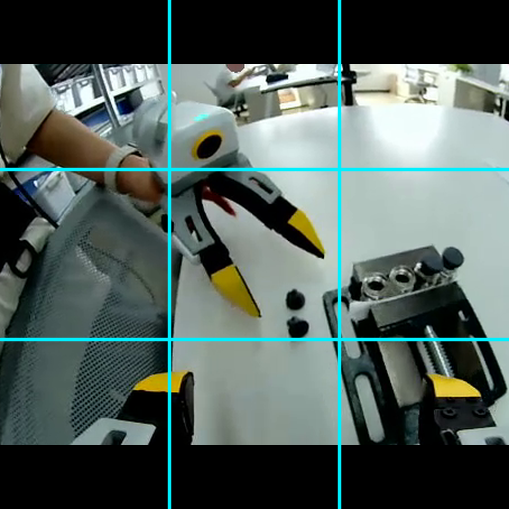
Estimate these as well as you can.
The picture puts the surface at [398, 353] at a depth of 139 millimeters.
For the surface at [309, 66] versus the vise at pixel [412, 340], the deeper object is the surface at [309, 66].
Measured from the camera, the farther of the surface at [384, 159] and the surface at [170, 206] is the surface at [384, 159].
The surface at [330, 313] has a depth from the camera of 200 millimeters.
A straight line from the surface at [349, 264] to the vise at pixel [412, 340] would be 108 millimeters long.
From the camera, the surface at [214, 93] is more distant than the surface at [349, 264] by 2680 millimeters.
